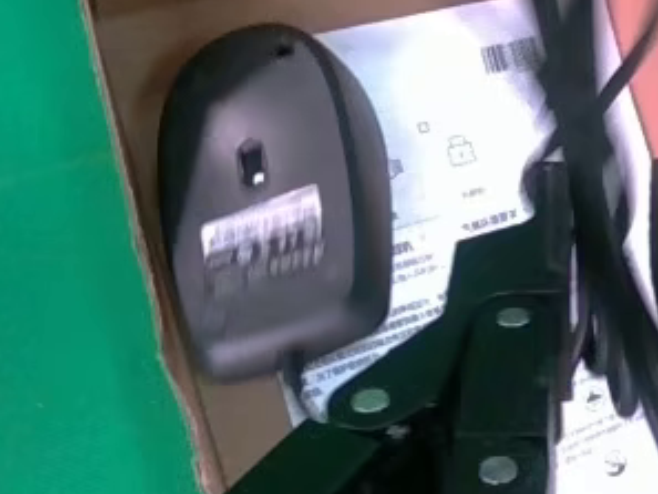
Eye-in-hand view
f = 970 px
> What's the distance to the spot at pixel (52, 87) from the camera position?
In this image, the depth of the spot at pixel (52, 87) is roughly 12.1 in.
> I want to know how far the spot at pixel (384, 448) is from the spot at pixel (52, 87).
In the real scene, the spot at pixel (384, 448) and the spot at pixel (52, 87) are separated by 9.3 in, point to point.
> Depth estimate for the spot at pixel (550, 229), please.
The spot at pixel (550, 229) lies at roughly 5.2 in from the camera.
